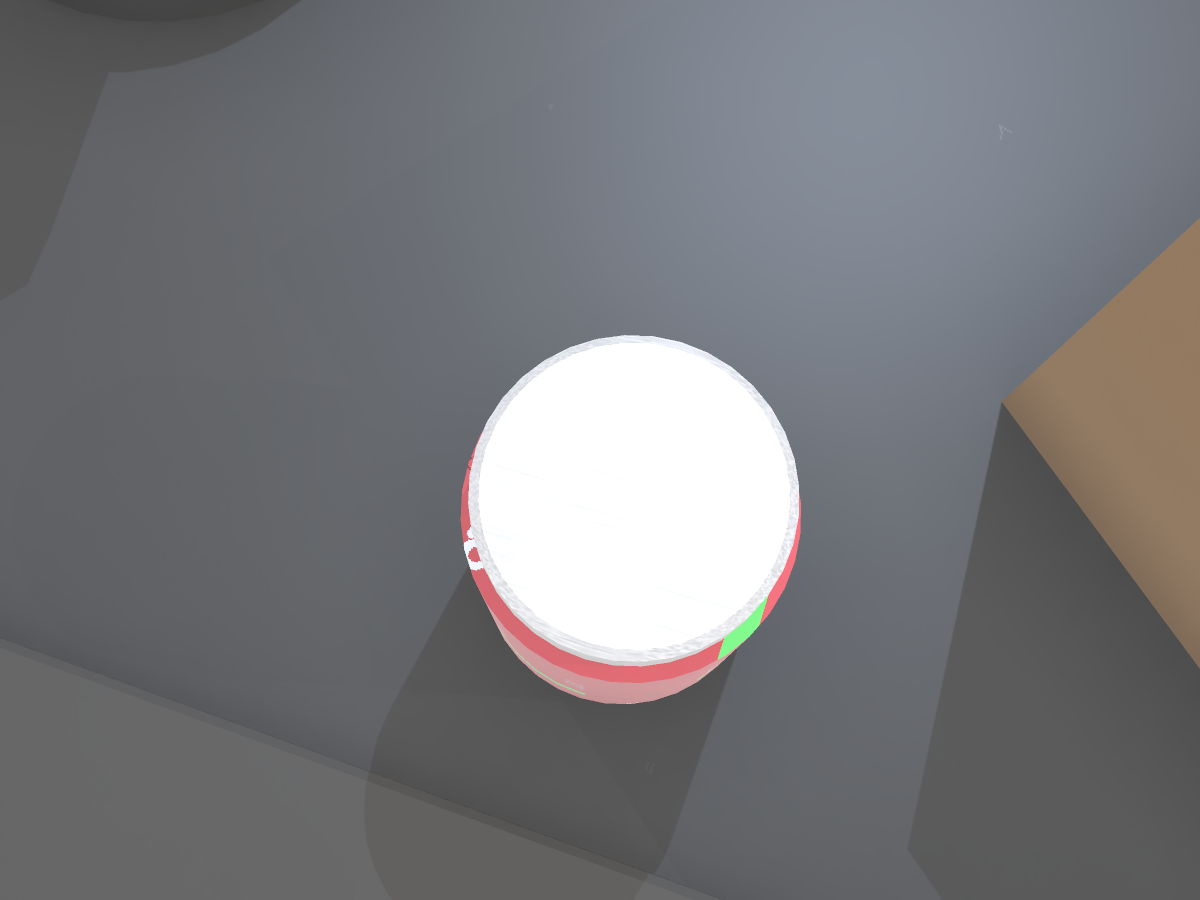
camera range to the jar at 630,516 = 30.3 cm
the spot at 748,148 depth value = 42.7 cm
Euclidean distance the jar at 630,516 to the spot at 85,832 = 16.1 cm
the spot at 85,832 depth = 38.0 cm
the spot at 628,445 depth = 30.6 cm
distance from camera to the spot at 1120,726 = 39.9 cm
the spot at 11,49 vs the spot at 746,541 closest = the spot at 746,541
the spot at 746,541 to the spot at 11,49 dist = 24.7 cm
